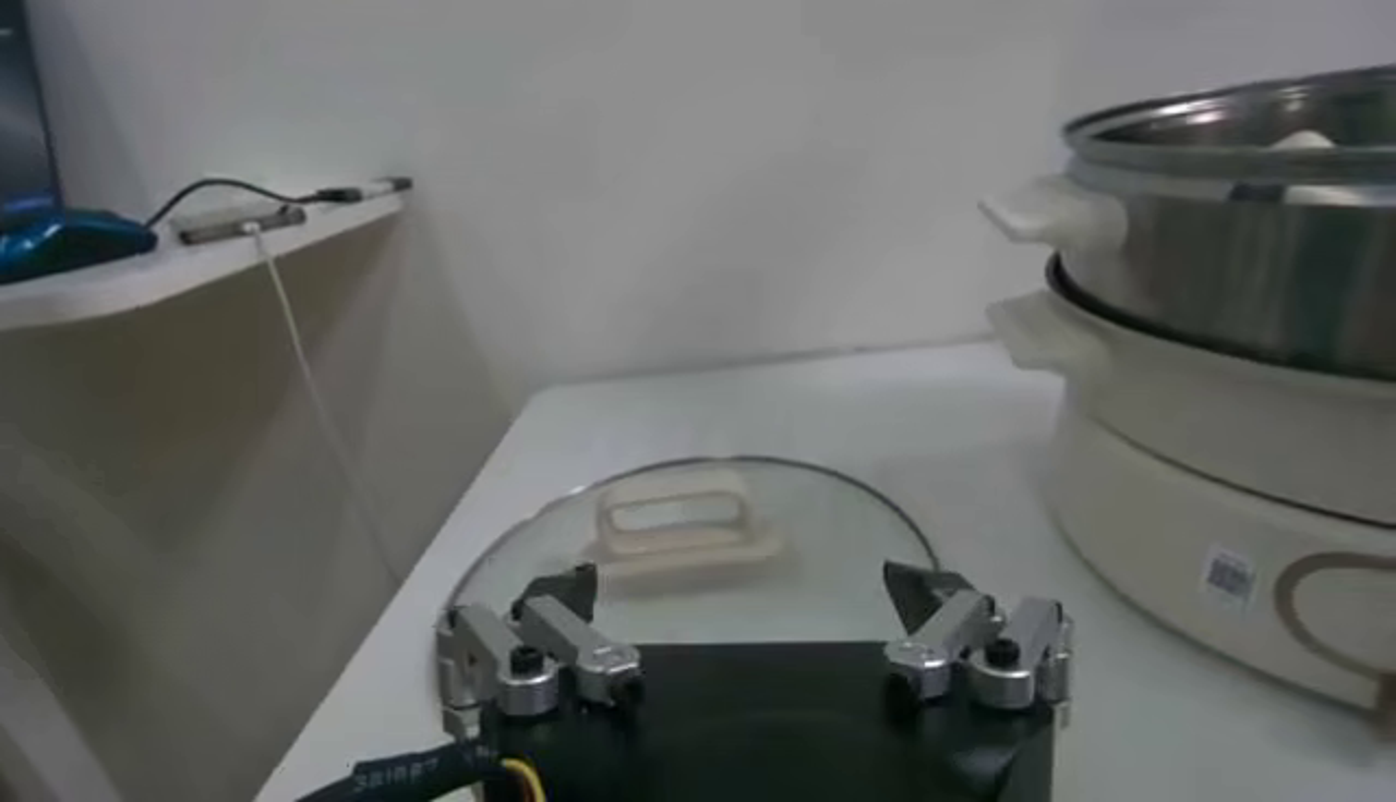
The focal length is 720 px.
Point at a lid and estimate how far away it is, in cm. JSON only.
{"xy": [738, 548], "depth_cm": 39.7}
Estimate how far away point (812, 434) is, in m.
0.570
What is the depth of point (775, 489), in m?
0.498
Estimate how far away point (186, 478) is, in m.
0.841
